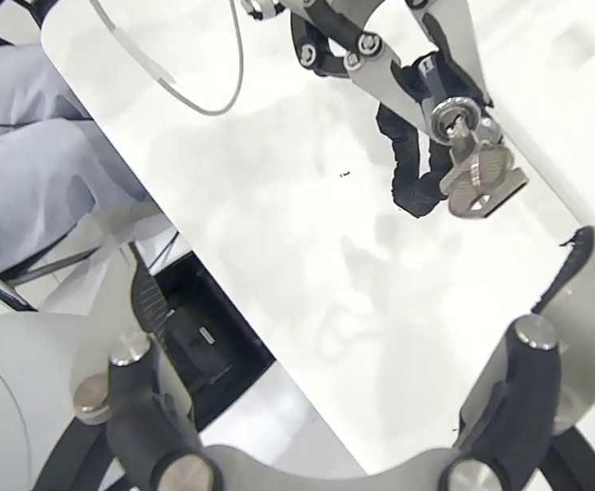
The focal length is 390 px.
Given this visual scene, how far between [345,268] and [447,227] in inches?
5.19

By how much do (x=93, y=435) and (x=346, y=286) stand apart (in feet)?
1.293

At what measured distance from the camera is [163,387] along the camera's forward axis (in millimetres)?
85

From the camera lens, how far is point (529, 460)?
0.203ft

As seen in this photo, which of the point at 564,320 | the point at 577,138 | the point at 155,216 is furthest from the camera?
the point at 155,216

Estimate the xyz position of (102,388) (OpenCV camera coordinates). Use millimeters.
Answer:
(-41, 30, 87)

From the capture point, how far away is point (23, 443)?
1.130ft

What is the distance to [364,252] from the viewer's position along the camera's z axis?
1.513 ft

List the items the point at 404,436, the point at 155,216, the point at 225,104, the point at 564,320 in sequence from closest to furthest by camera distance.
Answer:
the point at 564,320, the point at 404,436, the point at 225,104, the point at 155,216

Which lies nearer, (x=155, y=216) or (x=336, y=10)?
(x=336, y=10)

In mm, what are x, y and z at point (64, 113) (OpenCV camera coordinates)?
(-412, -233, 705)

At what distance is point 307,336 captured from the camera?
1.573 feet

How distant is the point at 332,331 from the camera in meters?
0.472

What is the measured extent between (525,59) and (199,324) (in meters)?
0.788

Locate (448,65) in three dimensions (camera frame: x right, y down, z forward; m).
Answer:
(0.060, -0.073, 0.144)

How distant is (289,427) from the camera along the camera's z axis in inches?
30.96

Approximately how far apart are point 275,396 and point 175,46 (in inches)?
24.84

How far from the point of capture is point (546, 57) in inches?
14.73

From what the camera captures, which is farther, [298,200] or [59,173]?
[59,173]

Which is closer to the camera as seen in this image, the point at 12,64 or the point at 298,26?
the point at 298,26

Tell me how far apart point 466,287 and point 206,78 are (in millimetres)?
422

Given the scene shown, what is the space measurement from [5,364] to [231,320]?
0.519 meters

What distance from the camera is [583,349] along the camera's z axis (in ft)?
0.248
